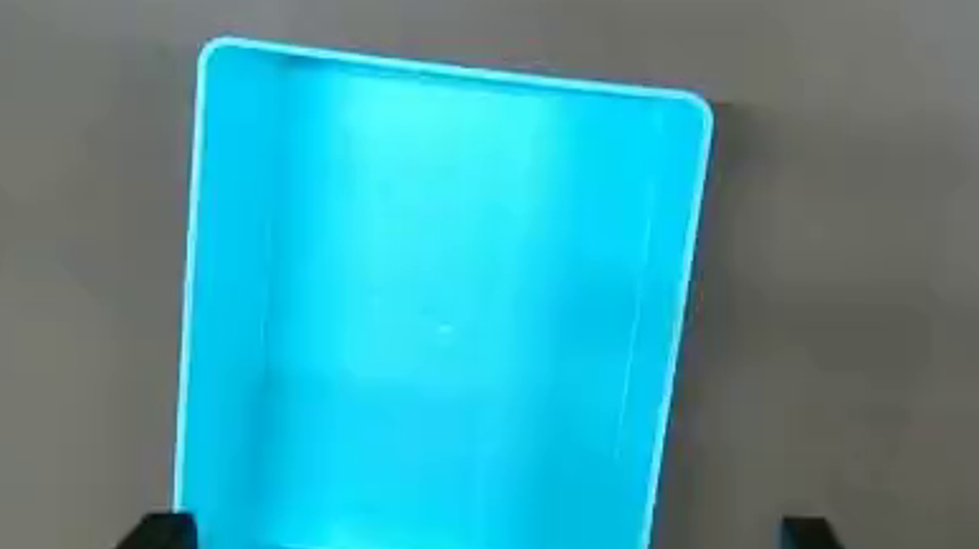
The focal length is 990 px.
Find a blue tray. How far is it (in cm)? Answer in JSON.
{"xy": [441, 350], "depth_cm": 57.9}
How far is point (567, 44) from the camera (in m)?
0.548
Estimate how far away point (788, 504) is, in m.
0.594
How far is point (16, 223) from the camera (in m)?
0.570
